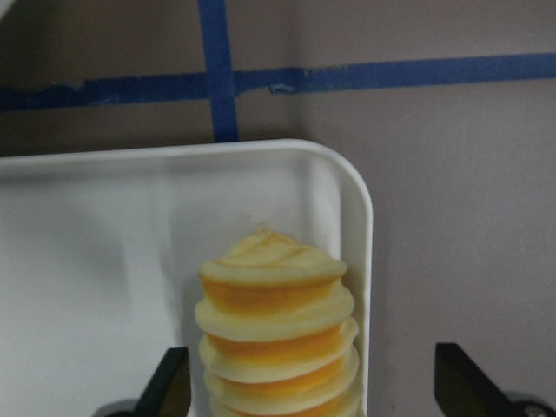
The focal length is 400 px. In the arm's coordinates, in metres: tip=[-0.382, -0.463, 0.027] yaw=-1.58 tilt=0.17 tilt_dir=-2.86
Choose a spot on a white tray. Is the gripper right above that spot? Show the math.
White tray: at (107, 232)
Where the gripper would land: (309, 353)
Error right in the picture ≈ -0.083 m
Error up in the picture ≈ 0.043 m
Picture right, in the arm's axes = (cos(yaw), sin(yaw)) = (cos(-1.58), sin(-1.58)) = (-0.009, -1.000)
Picture up, in the arm's axes = (-sin(yaw), cos(yaw)) = (1.000, -0.009)
Move = error right × picture right + error up × picture up = -0.083 × (-0.009, -1.000) + 0.043 × (1.000, -0.009) = (0.044, 0.083) m
New position = tip + move = (-0.382, -0.463) + (0.044, 0.083) = (-0.338, -0.380) m
Length of the move = √(0.044² + 0.083²) = 0.094 m
Lined up (within 0.02 m)? 0.094 ≥ 0.02, so no
